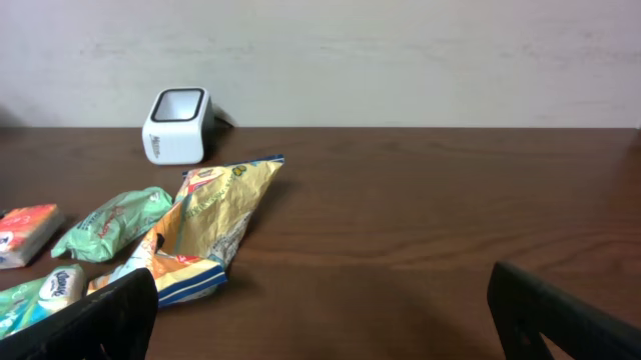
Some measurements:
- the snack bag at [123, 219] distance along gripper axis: 22.0 centimetres.
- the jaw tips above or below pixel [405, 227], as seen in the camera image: Below.
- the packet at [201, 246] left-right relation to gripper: Left.
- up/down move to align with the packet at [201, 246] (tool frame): Down by 11.2 centimetres.
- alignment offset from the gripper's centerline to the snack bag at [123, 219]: Left by 20.7 centimetres; down by 11.1 centimetres.
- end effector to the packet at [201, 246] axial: 17.6 centimetres.
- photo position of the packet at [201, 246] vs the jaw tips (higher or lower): Higher.
